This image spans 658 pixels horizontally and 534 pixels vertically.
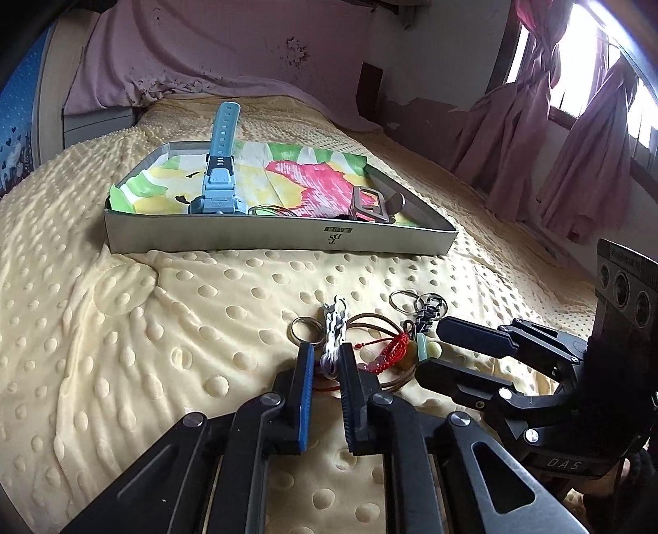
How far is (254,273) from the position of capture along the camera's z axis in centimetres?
15.6

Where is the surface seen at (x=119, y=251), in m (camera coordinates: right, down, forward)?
(-0.149, -0.026, 0.138)

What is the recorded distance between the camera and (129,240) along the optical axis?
0.136m

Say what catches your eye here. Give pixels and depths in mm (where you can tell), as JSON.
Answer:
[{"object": "white chain bracelet", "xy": [335, 329]}, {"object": "gold ring", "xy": [306, 331]}, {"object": "blue watch", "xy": [218, 181], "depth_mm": 149}, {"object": "pink cloth", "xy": [206, 49]}, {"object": "metal clasp", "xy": [370, 203], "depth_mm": 244}, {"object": "shallow grey box", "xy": [280, 238], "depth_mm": 182}]

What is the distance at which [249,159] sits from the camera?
0.332 m

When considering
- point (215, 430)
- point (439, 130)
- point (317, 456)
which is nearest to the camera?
point (215, 430)

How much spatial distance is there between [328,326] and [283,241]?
0.082m

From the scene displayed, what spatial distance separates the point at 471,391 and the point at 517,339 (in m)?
0.069

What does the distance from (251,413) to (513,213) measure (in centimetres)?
102.3

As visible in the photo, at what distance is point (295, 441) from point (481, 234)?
2.301ft

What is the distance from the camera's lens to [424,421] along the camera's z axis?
0.068m

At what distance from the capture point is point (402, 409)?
0.231ft

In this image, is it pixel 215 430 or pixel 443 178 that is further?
pixel 443 178

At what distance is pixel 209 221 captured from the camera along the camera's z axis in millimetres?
150

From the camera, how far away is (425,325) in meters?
0.172

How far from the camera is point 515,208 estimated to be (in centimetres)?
71.2

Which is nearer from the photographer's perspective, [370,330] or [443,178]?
[370,330]

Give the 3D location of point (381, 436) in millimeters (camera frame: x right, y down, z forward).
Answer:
(17, 45, 65)
